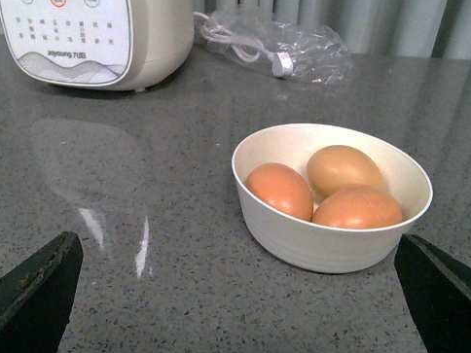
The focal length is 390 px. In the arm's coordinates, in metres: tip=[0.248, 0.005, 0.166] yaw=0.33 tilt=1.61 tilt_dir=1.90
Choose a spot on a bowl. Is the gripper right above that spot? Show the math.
Bowl: at (331, 234)
Spot straight below the gripper: below the picture
Error right in the picture ≈ 0.057 m
Error up in the picture ≈ 0.077 m
Picture right, in the arm's axes = (cos(yaw), sin(yaw)) = (cos(0.33), sin(0.33)) = (0.946, 0.324)
Picture up, in the arm's axes = (-sin(yaw), cos(yaw)) = (-0.324, 0.946)
Move = error right × picture right + error up × picture up = 0.057 × (0.946, 0.324) + 0.077 × (-0.324, 0.946) = (0.029, 0.091) m
Goal = tip + move = (0.248, 0.005) + (0.029, 0.091) = (0.277, 0.096) m
Length of the move = √(0.029² + 0.091²) = 0.096 m
Lined up (within 0.02 m)? 0.096 ≥ 0.02, so no
